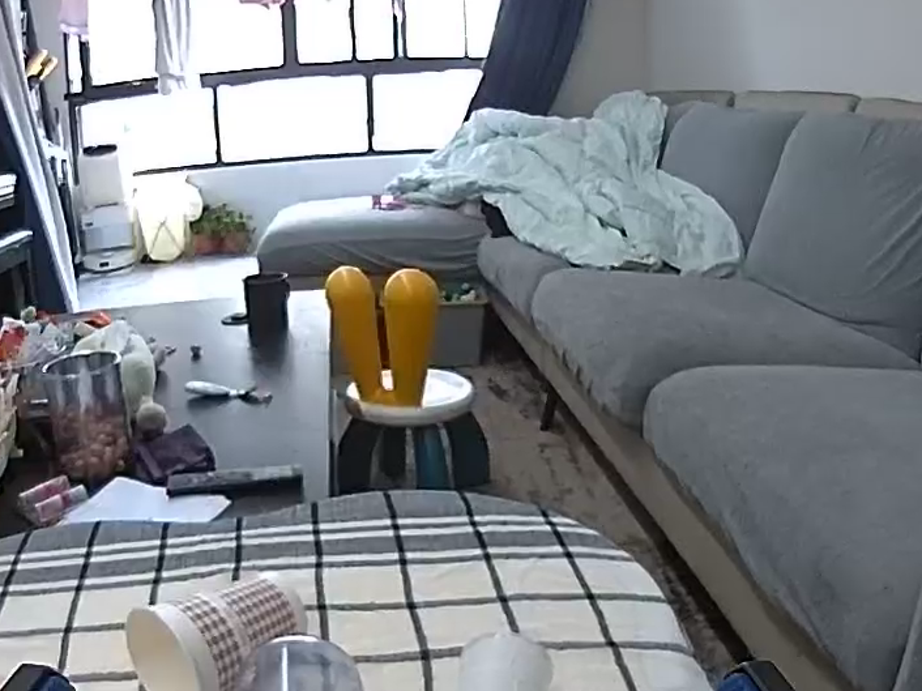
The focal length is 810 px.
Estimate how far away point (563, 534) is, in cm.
61.4
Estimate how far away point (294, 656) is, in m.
0.392
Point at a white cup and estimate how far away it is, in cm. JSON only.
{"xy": [502, 682], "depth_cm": 40.1}
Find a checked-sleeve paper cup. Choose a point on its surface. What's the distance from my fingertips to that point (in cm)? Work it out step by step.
Where the fingertips would meet: at (400, 669), depth ≈ 12.9 cm
Checked-sleeve paper cup: at (190, 647), depth ≈ 41.3 cm
Forward = object depth - fingertip depth = 41.3 - 12.9 = 28.4 cm
Right of the fingertips ≈ -11.0 cm
Down from the fingertips ≈ 7.0 cm
Straight-line distance = √(forward² + right² + down²) = √(28.4² + (-11.0)² + 7.0²) = 31.2 cm
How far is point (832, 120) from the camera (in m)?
1.650
